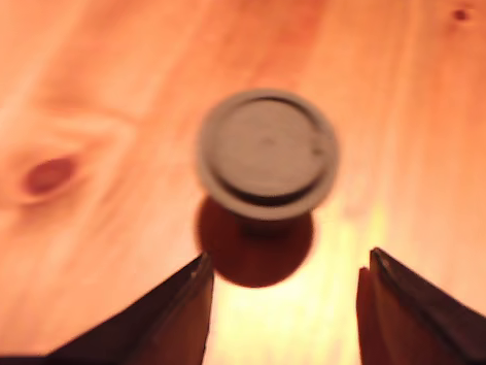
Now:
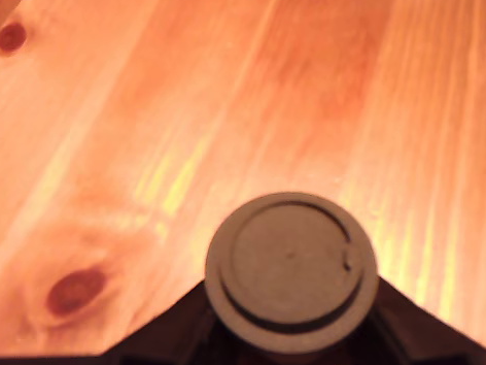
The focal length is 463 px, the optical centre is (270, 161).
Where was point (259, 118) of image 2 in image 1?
[223, 40]
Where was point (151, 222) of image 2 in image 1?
[121, 121]
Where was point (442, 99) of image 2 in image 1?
[386, 32]
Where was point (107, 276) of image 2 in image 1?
[79, 165]
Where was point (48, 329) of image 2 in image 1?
[22, 206]
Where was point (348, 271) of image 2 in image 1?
moved
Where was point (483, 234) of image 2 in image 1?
[414, 141]
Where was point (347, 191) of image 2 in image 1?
hidden
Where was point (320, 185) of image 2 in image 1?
hidden
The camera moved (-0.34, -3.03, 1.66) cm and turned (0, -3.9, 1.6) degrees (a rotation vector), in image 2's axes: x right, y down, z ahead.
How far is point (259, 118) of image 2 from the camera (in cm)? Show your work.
Same point in image 1: (223, 40)
Lens distortion: small
Corrected for the turn = (223, 40) rotated by (0, 3.9, -1.6) degrees = (251, 41)
Disparity in y = 41 - 118 = -77 px
Pixels from centre = 41 - 161 = -120 px
Depth = (focal length × move down - pixels from centre × move ahead) / disparity = (463 × (-3.03) - (-120) × 1.66) / (-77) = (-1402.89 - (-199.2)) / (-77) = -1203.69 / (-77) = 15.6 cm
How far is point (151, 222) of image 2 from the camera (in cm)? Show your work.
Same point in image 1: (121, 121)
Lens distortion: small
Corrected for the turn = (121, 121) rotated by (0, 3.9, -1.6) degrees = (154, 125)
Disparity in y = 125 - 222 = -97 px
Pixels from centre = 125 - 161 = -36 px
Depth = (focal length × move down - pixels from centre × move ahead) / disparity = (463 × (-3.03) - (-36) × 1.66) / (-97) = (-1402.89 - (-59.76)) / (-97) = -1343.13 / (-97) = 13.8 cm
